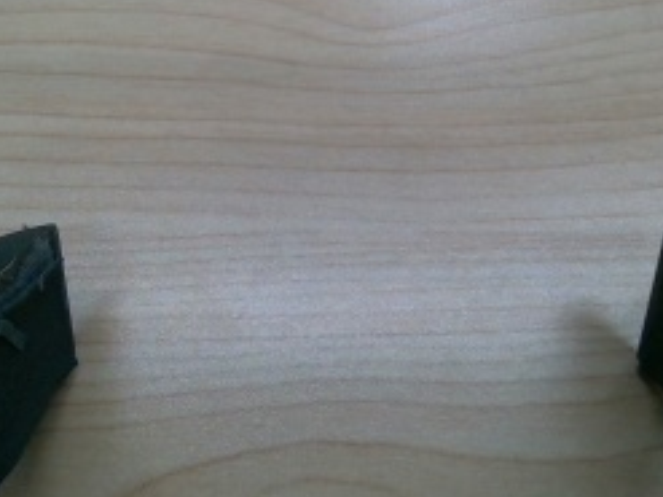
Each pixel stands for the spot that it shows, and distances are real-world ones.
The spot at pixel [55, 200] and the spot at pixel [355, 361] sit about 7.9 centimetres from each other.
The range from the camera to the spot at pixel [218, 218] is 13.3 centimetres.
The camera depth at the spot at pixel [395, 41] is 15.6 centimetres.
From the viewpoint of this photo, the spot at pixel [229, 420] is 11.5 centimetres away.
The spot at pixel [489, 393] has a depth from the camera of 12.0 centimetres.
